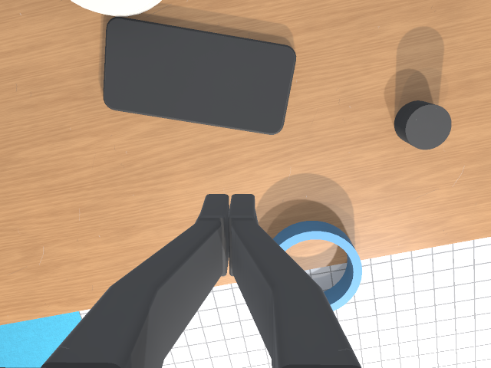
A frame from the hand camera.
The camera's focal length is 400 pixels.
In the wrist cam, what up/down offset separates the end effector's pointing axis from the phone near (196, 76)?
Answer: 1.6in up
In the wrist cam, what up/down offset separates the end effector's pointing axis from the cylinder near (423, 124)?
Answer: 0.1in up
In the wrist cam, what up/down offset separates the end effector's pointing axis from the roll of tape near (334, 235)?
Answer: 4.0in down
In the wrist cam, what up/down offset separates the end effector's pointing axis from the point at (195, 363)?
Answer: 10.7in down
